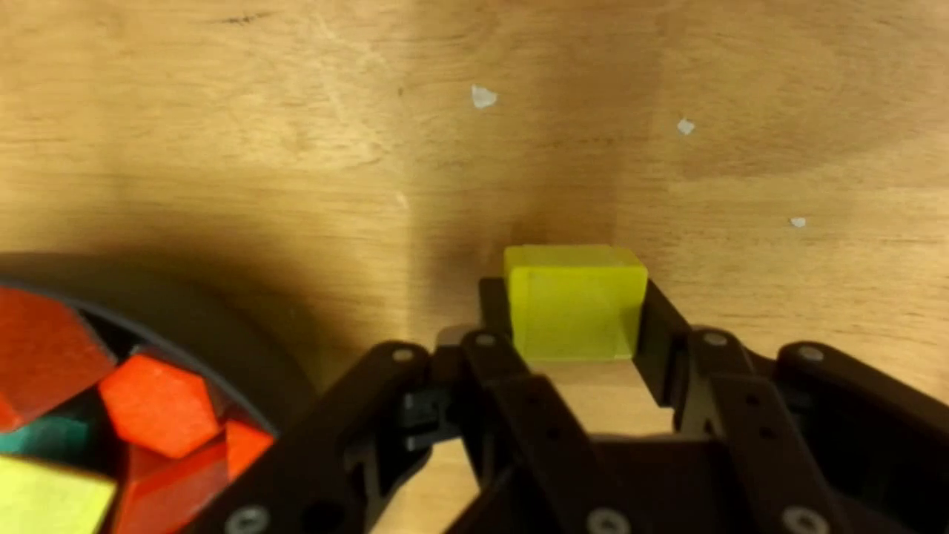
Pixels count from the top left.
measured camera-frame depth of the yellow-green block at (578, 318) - 15 centimetres.
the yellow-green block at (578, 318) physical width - 4 centimetres.
